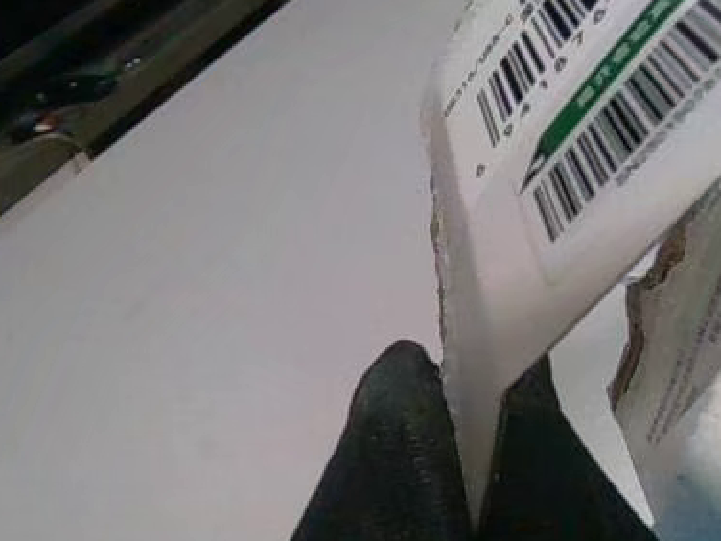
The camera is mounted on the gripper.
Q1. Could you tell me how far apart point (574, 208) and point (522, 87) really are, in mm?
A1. Approximately 21 millimetres.

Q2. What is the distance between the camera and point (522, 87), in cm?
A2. Depth: 8.3 centimetres.

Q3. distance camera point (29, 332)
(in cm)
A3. Depth: 42.5 centimetres.

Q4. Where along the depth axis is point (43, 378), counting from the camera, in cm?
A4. That's 38.2 centimetres.

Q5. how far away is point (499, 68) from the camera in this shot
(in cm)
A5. It's roughly 8.9 centimetres from the lens.

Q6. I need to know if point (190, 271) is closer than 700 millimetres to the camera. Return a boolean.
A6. true

